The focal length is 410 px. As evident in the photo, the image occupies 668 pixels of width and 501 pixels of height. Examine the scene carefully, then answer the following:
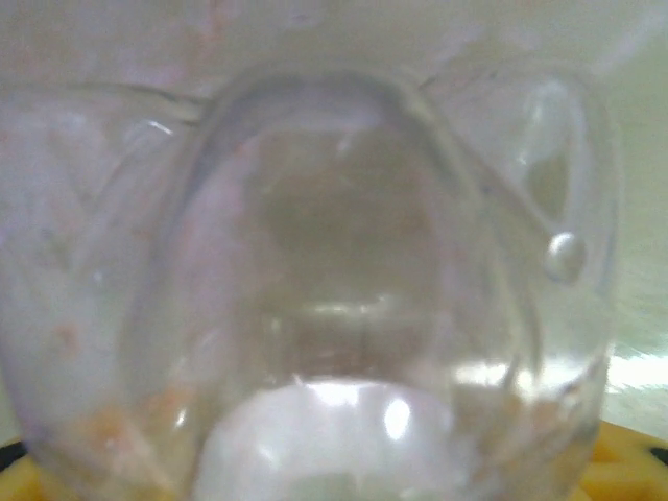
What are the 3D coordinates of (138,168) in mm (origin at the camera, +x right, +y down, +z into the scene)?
(-48, -20, 100)

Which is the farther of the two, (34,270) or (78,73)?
(34,270)

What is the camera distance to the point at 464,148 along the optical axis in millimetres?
83

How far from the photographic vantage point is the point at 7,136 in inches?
4.05

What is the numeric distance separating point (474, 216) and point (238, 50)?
0.060 m

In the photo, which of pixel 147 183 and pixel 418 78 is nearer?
pixel 418 78

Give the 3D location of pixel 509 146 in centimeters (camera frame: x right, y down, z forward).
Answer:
(3.5, -2.1, 8.1)

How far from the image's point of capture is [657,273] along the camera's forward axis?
84 mm

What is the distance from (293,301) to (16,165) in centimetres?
8.1

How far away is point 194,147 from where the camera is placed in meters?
0.094

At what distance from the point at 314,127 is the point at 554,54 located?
0.047m

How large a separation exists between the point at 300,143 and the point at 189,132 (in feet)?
0.086

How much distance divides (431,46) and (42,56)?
86 mm

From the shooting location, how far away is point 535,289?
0.294ft

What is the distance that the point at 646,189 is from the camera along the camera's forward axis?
0.256 ft

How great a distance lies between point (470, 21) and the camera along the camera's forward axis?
0.241 feet

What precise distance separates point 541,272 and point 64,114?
0.117 m

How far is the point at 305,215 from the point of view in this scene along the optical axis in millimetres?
94

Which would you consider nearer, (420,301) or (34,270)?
(420,301)

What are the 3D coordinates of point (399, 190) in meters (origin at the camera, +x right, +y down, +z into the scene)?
(0.014, -0.013, 0.089)

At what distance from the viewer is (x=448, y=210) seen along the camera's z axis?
0.088m
